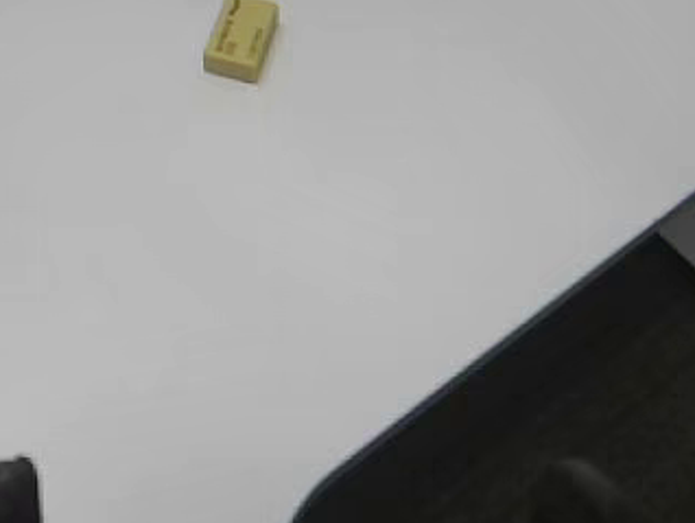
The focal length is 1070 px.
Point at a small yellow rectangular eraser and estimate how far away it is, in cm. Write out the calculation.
Pixel: (241, 42)
Opposite edges: (214, 28), (270, 47)
Span in the image = sqrt((270 - 214)^2 + (47 - 28)^2) = 59 px
True span ≈ 2.2 cm
Distance from the camera = focal length * true span / span in the image = 1070 * 2.2 / 59 = 39.9 cm
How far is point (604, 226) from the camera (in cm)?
37.7
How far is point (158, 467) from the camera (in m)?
0.33
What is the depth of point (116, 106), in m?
0.40
